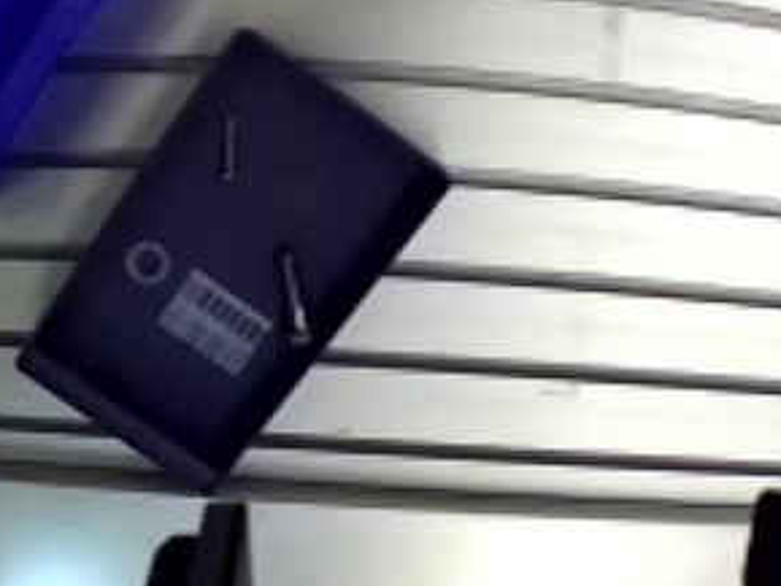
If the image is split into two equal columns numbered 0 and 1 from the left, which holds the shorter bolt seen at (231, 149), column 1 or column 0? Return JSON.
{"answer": "column 0"}
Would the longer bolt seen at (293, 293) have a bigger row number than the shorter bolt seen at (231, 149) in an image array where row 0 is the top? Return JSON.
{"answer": "yes"}
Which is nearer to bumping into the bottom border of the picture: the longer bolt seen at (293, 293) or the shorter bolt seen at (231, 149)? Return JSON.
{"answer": "the longer bolt"}
